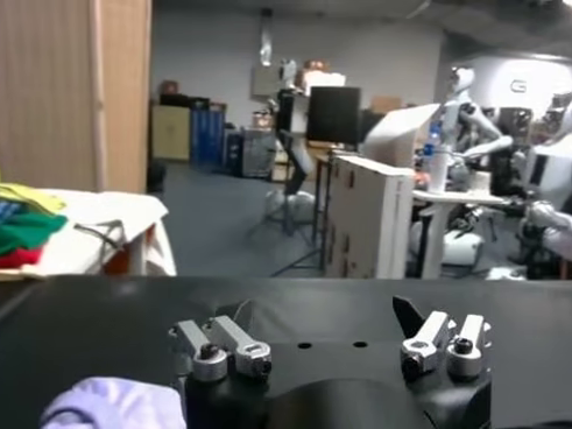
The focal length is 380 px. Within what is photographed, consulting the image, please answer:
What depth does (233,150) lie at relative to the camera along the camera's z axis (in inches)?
266.50

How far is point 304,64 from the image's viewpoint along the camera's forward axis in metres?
6.353

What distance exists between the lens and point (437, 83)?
20.115ft

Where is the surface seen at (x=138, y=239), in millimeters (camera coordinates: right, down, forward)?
(-420, 71, 1116)

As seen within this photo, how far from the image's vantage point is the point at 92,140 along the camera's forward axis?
191.6 cm

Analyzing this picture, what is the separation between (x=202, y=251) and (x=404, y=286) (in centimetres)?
248.3

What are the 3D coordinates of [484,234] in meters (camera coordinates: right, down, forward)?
(1.977, 0.203, 3.688)

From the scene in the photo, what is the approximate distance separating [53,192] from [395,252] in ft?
3.590

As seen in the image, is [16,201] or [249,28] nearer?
[16,201]

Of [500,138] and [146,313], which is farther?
[500,138]

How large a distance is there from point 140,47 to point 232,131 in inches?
187.35

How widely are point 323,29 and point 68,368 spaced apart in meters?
6.646

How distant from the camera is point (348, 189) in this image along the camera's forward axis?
66.54 inches

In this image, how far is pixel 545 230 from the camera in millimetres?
1895

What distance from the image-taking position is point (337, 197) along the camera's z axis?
1.871 meters

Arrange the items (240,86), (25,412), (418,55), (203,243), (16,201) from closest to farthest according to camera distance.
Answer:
1. (25,412)
2. (16,201)
3. (203,243)
4. (418,55)
5. (240,86)

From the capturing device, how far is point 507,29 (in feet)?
19.106

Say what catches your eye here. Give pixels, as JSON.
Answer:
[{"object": "shirt", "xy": [111, 407]}]
